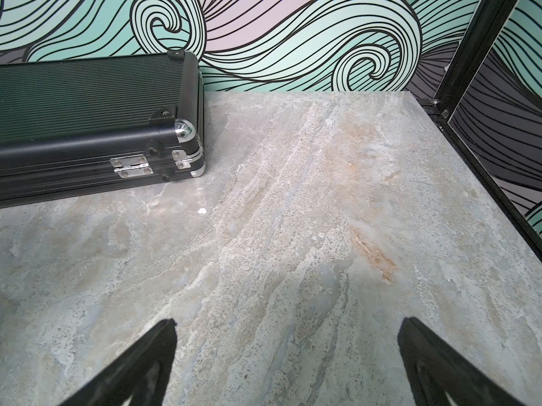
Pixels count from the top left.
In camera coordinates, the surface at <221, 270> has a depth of 201 mm.
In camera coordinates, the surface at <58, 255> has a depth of 213 mm.
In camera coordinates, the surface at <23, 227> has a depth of 232 mm.
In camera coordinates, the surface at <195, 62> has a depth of 328 mm.
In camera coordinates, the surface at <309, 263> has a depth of 204 mm.
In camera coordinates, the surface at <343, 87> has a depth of 410 mm.
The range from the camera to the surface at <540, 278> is 187 mm.
